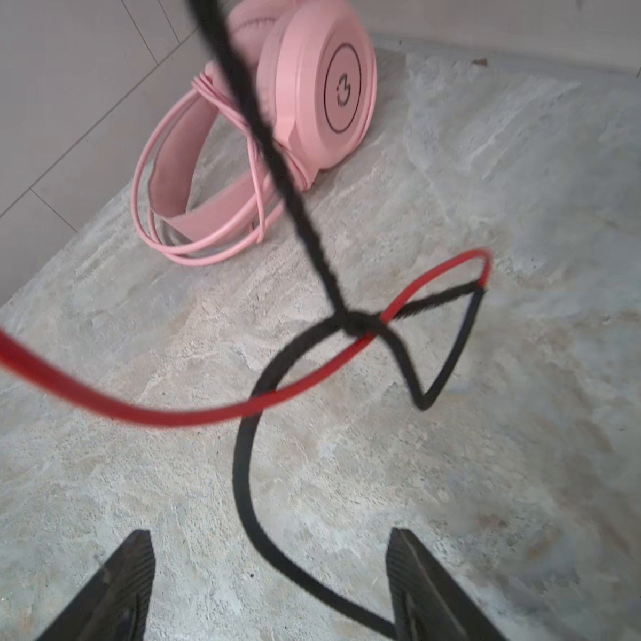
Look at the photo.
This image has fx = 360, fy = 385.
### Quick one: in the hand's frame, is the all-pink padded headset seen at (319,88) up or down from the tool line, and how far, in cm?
up: 12.3 cm

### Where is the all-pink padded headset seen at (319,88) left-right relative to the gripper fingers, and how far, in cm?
right: 3.9 cm

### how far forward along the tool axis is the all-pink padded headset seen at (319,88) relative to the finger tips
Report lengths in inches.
9.1 in

